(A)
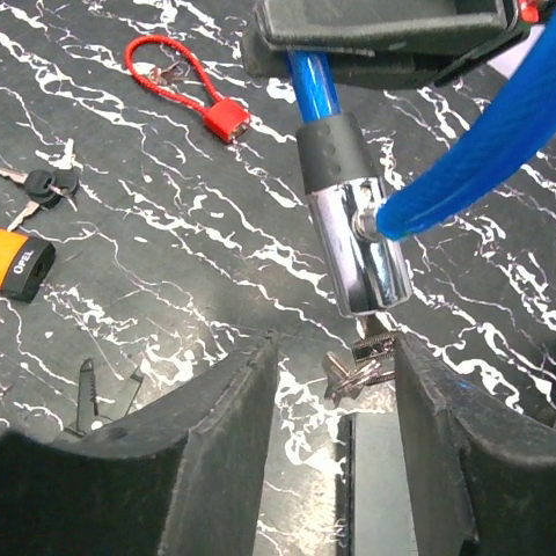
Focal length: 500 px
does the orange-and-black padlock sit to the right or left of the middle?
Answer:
left
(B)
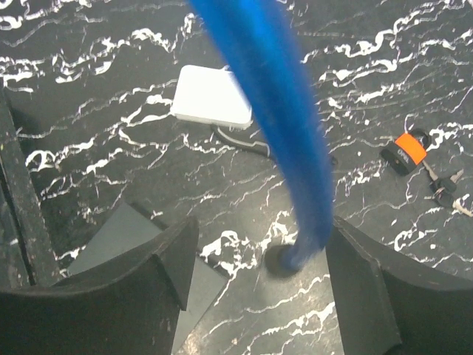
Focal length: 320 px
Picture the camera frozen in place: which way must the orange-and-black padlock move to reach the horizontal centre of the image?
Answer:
left
